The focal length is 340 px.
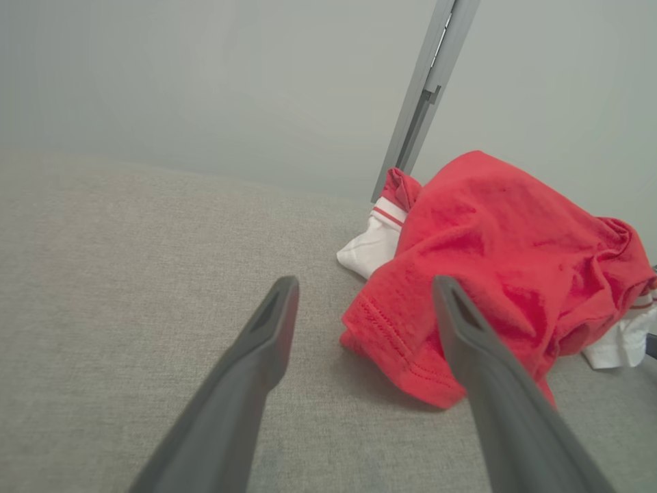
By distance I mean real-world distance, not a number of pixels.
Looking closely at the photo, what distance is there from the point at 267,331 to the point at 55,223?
242mm

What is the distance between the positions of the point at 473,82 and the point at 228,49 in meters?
0.436

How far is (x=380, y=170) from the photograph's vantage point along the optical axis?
686 millimetres

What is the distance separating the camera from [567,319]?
0.176 meters

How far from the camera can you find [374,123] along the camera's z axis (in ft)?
2.076

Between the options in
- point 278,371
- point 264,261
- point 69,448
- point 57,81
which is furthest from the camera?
point 57,81

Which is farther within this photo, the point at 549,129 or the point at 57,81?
the point at 549,129

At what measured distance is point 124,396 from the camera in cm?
16.1

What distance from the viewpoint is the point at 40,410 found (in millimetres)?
149

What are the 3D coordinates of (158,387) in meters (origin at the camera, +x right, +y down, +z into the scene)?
(-0.078, 0.066, 0.167)

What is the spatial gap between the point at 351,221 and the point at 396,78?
0.373m

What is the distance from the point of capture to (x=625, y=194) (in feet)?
2.510

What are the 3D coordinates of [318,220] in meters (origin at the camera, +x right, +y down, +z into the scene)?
(-0.009, -0.026, 0.340)

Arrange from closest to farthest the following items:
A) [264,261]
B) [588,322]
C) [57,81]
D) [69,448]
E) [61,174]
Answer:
[69,448] → [588,322] → [264,261] → [61,174] → [57,81]

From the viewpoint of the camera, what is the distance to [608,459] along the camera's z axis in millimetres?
183

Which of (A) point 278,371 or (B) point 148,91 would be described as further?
(B) point 148,91

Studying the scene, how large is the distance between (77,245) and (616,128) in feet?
3.116

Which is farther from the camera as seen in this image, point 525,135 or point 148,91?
point 525,135

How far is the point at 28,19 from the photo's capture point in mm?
497

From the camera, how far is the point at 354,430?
0.169 metres

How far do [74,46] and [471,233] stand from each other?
0.640 metres

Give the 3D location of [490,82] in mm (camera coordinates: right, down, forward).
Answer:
(310, -316, 610)

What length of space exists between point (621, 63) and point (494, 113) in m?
0.277
